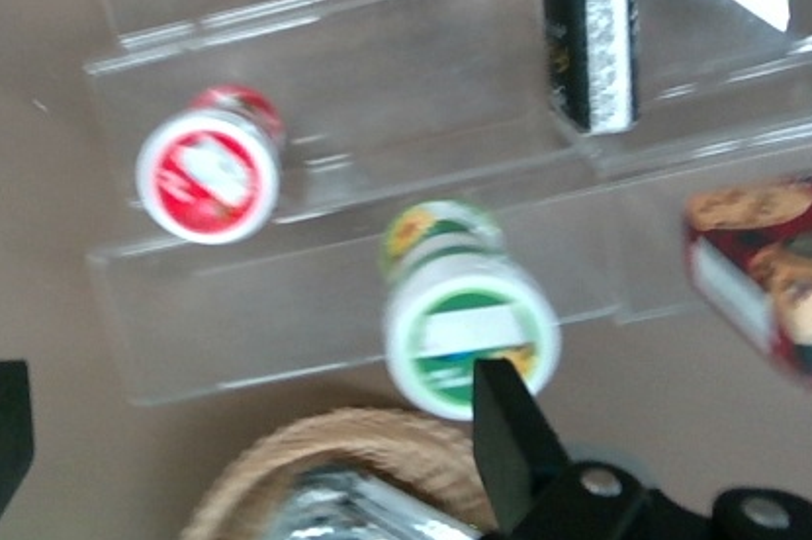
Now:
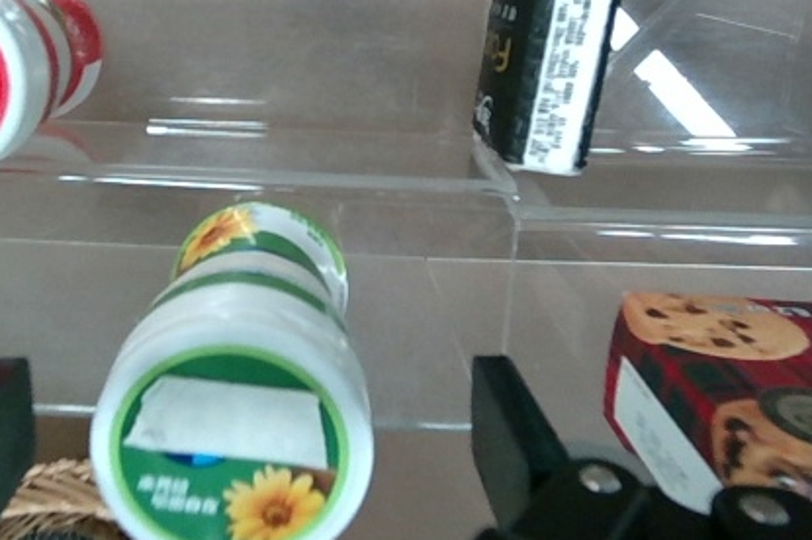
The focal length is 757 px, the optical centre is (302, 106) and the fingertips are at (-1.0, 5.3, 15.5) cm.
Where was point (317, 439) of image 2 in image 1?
[519, 328]
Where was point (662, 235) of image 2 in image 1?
[705, 153]
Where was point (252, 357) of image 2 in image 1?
[469, 293]
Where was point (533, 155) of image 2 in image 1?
[596, 124]
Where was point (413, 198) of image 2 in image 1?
[525, 172]
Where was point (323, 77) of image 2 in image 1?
[437, 99]
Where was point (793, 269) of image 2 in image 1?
[808, 146]
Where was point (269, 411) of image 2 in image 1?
[488, 320]
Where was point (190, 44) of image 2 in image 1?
[338, 101]
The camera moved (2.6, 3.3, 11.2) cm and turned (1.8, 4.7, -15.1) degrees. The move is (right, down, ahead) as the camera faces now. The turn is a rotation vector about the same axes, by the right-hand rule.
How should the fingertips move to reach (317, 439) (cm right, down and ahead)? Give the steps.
Same point in image 1: (519, 328)
Lens distortion: small
With the camera's turn undone = (519, 328) rotated by (-1.8, -4.7, 15.1) degrees = (388, 391)
Parallax in x = 388 − 317 = 71 px
Pixels from centre = 388 − 302 = 86 px
Depth = (focal length × move right − pixels from centre × move ahead) / parallax = (757 × 2.6 − 86 × 11.2) / 71 = (1968.2 − 963.2) / 71 = 1005 / 71 = 14.2 cm
Right of the camera = (x − centre x) × depth / focal length = (317 − 302) × 14.2 / 757 = 0.3 cm
Down from the camera = (y − centre y) × depth / focal length = (439 − 106) × 14.2 / 757 = 6.2 cm
Offset = (right, down, depth) − fingertips = (0.3, 6.2, 14.2) − (-1.0, 5.3, 15.5) = (1.3, 0.9, -1.3) cm
Between the fingers? yes
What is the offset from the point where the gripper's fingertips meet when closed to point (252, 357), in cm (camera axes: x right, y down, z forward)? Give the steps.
Same point in image 1: (469, 293)
Lens distortion: small
With the camera's turn undone = (469, 293) rotated by (-1.8, -4.7, 15.1) degrees = (350, 345)
Parallax in x = 350 − 252 = 98 px
Pixels from centre = 350 − 302 = 48 px
Depth = (focal length × move right − pixels from centre × move ahead) / parallax = (757 × 2.6 − 48 × 11.2) / 98 = (1968.2 − 537.6) / 98 = 1430.6 / 98 = 14.6 cm
Right of the camera = (x − centre x) × depth / focal length = (252 − 302) × 14.6 / 757 = -1.0 cm
Down from the camera = (y − centre y) × depth / focal length = (357 − 106) × 14.6 / 757 = 4.8 cm
Offset = (right, down, depth) − fingertips = (-1.0, 4.8, 14.6) − (-1.0, 5.3, 15.5) = (0.0, -0.5, -0.9) cm
Between the fingers? yes
